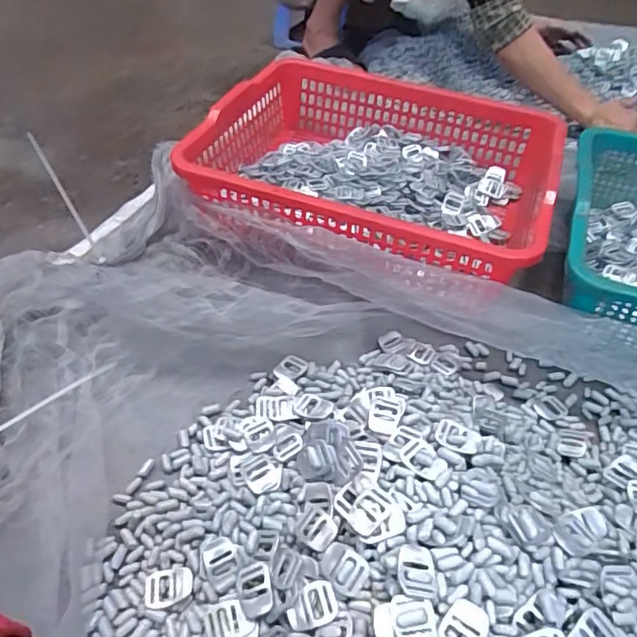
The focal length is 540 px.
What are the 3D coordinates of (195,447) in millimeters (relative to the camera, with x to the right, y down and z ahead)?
(-122, 127, 532)

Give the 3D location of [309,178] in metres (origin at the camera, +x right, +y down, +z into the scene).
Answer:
(-0.013, -0.200, 0.768)

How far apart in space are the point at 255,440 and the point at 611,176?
0.682 meters

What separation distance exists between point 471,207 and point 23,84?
3.438 feet

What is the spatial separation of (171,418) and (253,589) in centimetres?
19.9

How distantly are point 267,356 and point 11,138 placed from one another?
0.923m

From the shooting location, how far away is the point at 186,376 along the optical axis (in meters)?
0.603

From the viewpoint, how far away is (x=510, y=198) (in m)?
0.868

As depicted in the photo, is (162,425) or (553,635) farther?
(162,425)

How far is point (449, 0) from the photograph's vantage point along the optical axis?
59.59 inches

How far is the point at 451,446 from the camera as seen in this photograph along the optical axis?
0.475 metres

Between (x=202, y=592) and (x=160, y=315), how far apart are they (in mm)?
273

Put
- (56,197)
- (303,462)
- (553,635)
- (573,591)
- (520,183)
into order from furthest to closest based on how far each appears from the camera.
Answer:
(56,197)
(520,183)
(303,462)
(573,591)
(553,635)

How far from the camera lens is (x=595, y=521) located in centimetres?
45.8

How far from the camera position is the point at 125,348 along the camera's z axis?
591mm

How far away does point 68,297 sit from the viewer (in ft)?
1.909

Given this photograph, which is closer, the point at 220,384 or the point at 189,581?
the point at 189,581

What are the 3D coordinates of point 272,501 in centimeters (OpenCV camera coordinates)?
(-4.2, 16.4, 48.2)

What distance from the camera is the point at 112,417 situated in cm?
55.0

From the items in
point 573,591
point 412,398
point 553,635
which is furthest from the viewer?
point 412,398

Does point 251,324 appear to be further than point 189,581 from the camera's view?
Yes

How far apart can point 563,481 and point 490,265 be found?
23.8 cm

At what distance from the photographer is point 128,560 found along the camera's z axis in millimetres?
467
